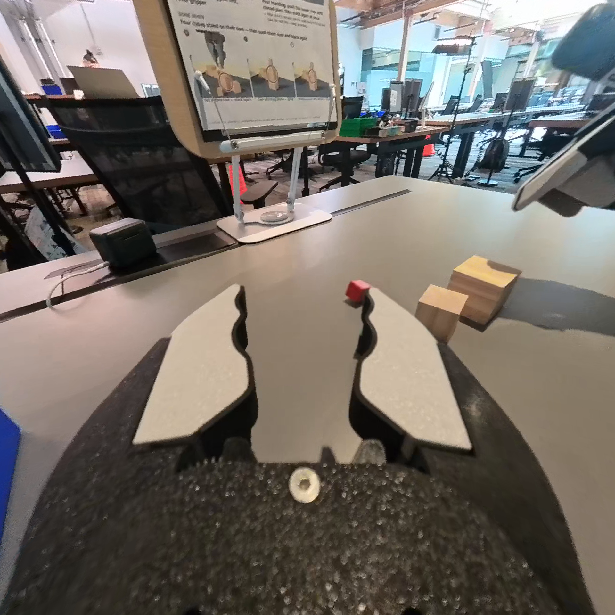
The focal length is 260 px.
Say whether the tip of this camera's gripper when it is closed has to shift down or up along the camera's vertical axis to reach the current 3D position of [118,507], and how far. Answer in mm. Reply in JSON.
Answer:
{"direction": "down", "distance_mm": 48}

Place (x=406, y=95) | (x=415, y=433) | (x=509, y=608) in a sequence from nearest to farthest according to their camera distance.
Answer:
1. (x=509, y=608)
2. (x=415, y=433)
3. (x=406, y=95)

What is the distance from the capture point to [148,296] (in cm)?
35.8

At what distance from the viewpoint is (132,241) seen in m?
0.42

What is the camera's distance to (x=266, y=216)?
0.56 m

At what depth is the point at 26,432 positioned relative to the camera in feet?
0.68

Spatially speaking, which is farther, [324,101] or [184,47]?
[324,101]

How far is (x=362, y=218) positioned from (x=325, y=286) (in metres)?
0.29

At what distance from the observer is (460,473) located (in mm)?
55

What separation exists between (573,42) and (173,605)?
0.44 meters

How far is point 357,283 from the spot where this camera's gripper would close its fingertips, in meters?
0.19

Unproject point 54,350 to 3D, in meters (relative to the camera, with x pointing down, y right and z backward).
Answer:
(0.047, -0.274, -0.280)

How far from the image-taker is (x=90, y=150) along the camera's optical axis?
780mm

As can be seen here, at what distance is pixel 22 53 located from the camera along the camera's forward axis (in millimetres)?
4331

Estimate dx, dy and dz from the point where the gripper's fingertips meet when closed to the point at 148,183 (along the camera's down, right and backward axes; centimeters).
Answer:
(-40.2, -52.7, -71.1)

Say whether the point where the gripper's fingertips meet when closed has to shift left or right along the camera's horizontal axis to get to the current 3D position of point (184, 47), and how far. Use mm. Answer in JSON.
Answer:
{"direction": "left", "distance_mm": 163}

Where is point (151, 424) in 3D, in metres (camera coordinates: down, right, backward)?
(0.029, -0.038, -0.063)

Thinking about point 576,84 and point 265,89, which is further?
point 576,84

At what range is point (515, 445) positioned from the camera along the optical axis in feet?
0.20

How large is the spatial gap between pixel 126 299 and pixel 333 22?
0.58 metres

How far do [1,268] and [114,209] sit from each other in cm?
152.1

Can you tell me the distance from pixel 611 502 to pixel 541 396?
7.4cm

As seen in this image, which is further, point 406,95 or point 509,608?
point 406,95

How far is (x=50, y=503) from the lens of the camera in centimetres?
4.9

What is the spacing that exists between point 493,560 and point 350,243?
46.1cm

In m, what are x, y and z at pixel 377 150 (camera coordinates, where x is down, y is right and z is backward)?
(-1.424, 0.635, -2.343)

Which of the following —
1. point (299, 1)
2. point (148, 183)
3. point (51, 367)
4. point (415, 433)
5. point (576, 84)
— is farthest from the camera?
point (576, 84)
